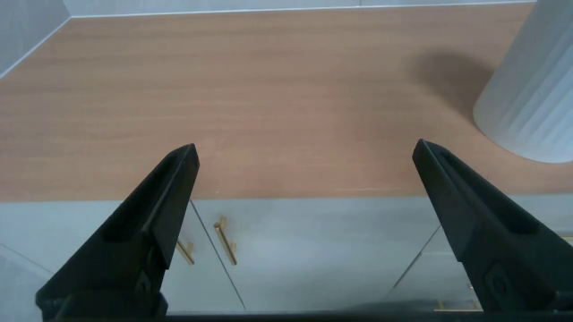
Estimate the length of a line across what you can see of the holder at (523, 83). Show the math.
True size ≈ 17.7 cm
Edge pixels: (523, 25), (523, 156)
Size in the image = 156 - 25 = 131 px
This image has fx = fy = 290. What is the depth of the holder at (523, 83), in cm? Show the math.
Distance from the camera = focal length * true size / size in the image = 290 * 17.7 / 131 = 39.2 cm
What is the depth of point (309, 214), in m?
0.448
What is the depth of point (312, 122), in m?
0.467
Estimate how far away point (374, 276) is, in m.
0.744
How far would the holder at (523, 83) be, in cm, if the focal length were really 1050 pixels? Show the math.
Distance from the camera = focal length * true size / size in the image = 1050 * 17.7 / 131 = 141.9 cm
